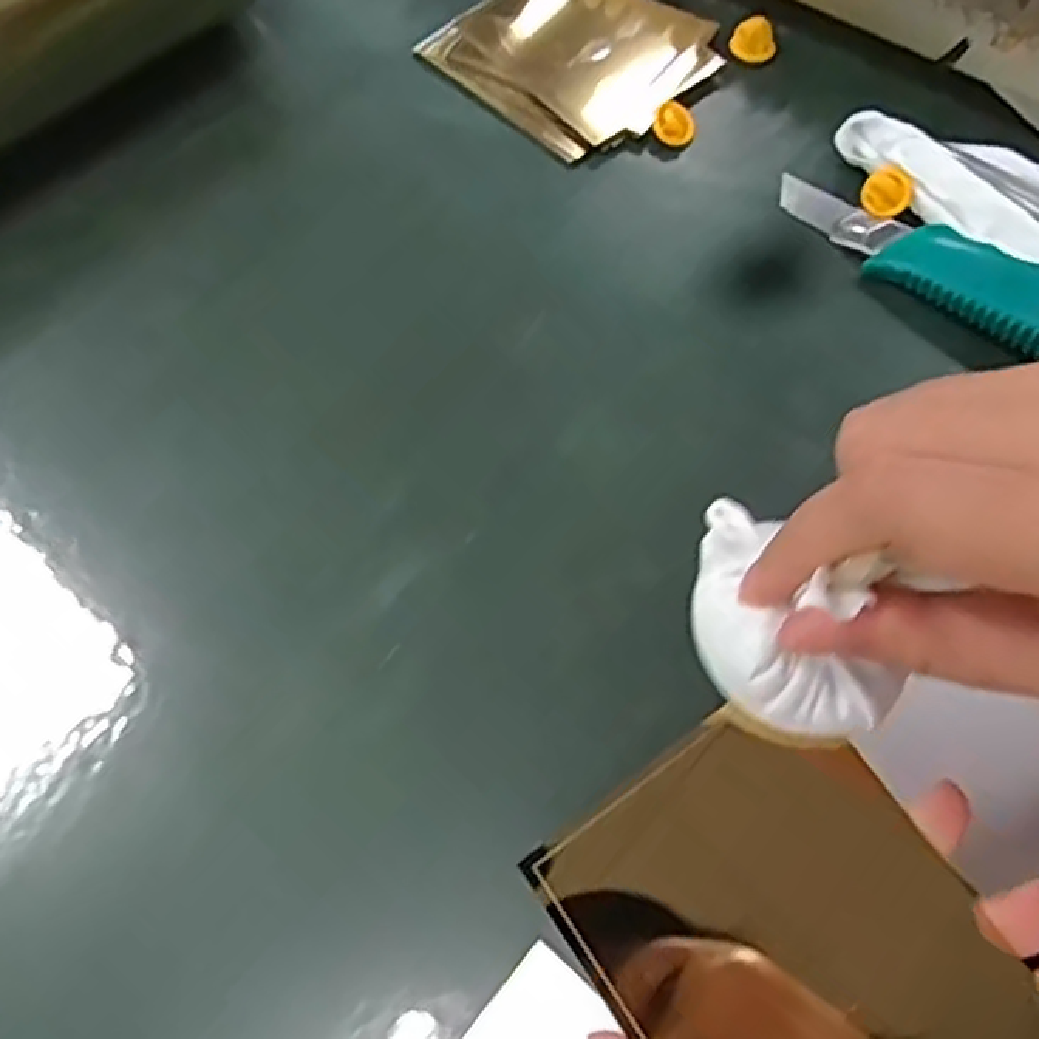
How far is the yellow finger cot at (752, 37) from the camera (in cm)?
45.8
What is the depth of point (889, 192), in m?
0.407
